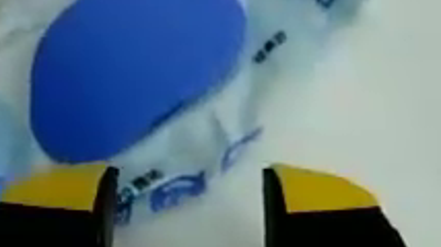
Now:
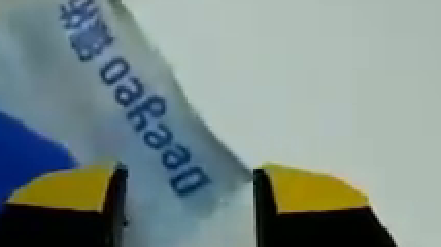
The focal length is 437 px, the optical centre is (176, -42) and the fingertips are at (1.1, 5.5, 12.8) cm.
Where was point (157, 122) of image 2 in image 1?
out of view
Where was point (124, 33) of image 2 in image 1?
out of view
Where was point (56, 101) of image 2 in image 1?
out of view
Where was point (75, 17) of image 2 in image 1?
out of view
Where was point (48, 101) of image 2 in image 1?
out of view
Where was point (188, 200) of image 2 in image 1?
[330, 10]
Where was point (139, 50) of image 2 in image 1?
out of view
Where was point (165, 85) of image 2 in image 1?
out of view
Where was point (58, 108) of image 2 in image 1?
out of view
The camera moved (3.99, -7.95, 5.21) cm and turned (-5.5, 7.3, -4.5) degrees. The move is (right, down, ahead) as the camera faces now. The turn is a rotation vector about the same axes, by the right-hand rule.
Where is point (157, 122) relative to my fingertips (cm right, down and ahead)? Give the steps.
Match in image 1: out of view, so can't triangulate
Depth ≈ 14.9 cm
Right of the camera ≈ -0.7 cm
Down from the camera ≈ 5.9 cm
From the fingertips = (right, down, depth) - fingertips = (-0.7, 5.9, 14.9) - (1.1, 5.5, 12.8) = (-1.8, 0.4, 2.1) cm
Would the fingertips close on that exact spot? no
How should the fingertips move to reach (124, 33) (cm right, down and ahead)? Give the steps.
Match in image 1: out of view, so can't triangulate
Depth ≈ 16.1 cm
Right of the camera = (x - centre x) × depth / focal length = (124 - 176) × 16.1 / 437 = -1.9 cm
Down from the camera = (y - centre y) × depth / focal length = (33 - (-42)) × 16.1 / 437 = 2.8 cm
From the fingertips = (right, down, depth) - fingertips = (-1.9, 2.8, 16.1) - (1.1, 5.5, 12.8) = (-3.0, -2.7, 3.3) cm
Would the fingertips close on that exact spot? no
